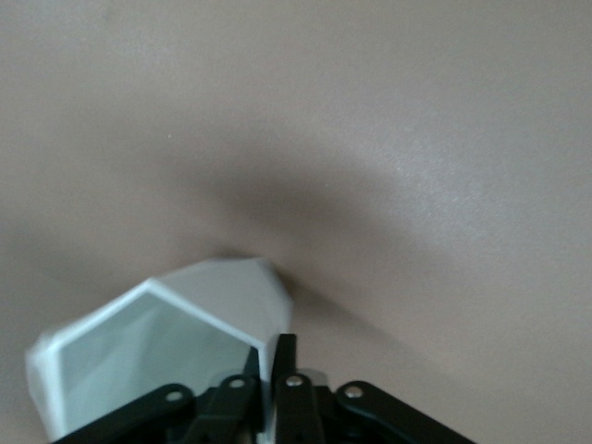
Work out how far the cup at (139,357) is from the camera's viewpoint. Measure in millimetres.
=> approx. 173mm
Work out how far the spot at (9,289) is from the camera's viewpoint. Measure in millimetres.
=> approx. 248mm
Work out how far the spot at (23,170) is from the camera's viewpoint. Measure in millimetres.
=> approx. 234mm
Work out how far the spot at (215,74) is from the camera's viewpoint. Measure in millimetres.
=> approx. 202mm
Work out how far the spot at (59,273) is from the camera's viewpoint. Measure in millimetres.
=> approx. 239mm
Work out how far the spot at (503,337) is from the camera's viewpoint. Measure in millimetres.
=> approx. 192mm
